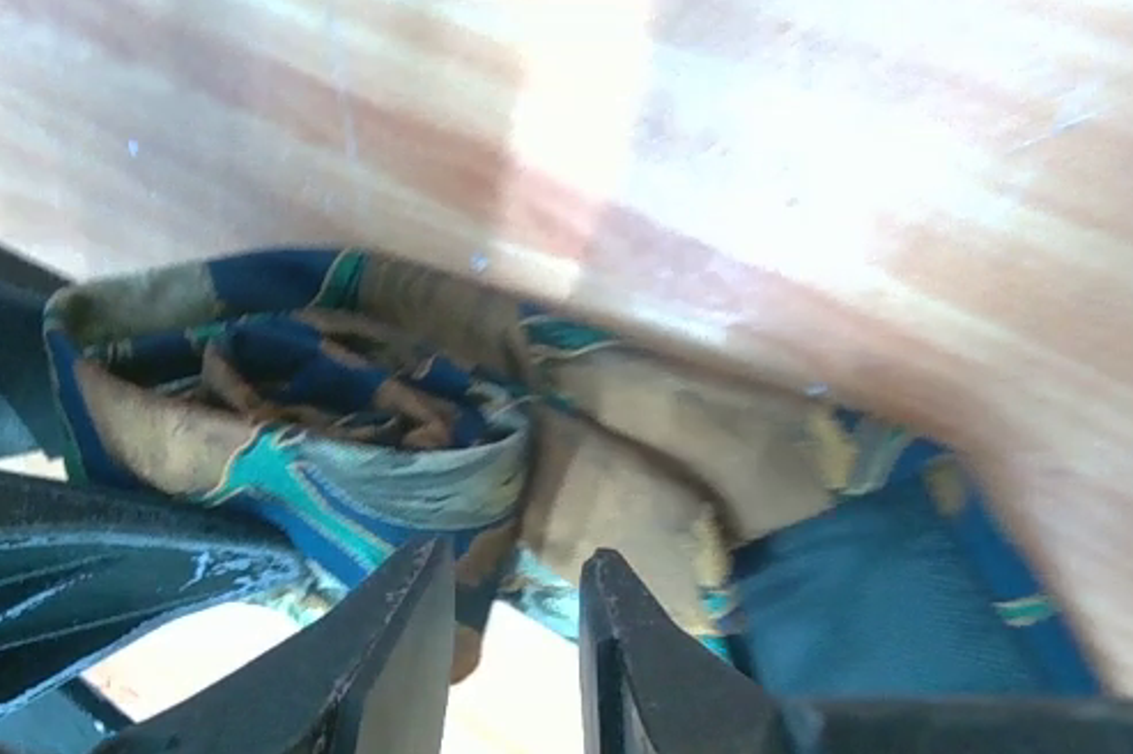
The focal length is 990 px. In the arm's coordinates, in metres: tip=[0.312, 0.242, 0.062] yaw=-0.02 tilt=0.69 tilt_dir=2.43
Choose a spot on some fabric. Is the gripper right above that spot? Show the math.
Fabric: at (320, 389)
Where the gripper would land: (612, 478)
Error right in the picture ≈ -0.054 m
Error up in the picture ≈ 0.010 m
Picture right, in the arm's axes = (cos(yaw), sin(yaw)) = (cos(-0.02), sin(-0.02)) = (1.000, -0.020)
Picture up, in the arm's axes = (-sin(yaw), cos(yaw)) = (0.020, 1.000)
Move = error right * picture right + error up * picture up = -0.054 * (1.000, -0.020) + 0.010 * (0.020, 1.000) = (-0.054, 0.011) m
Goal = tip + move = (0.312, 0.242) + (-0.054, 0.011) = (0.258, 0.253) m
Length of the move = sqrt((-0.054)^2 + 0.011^2) = 0.055 m
Lined up (within 0.02 m)? 0.055 >= 0.02, so no
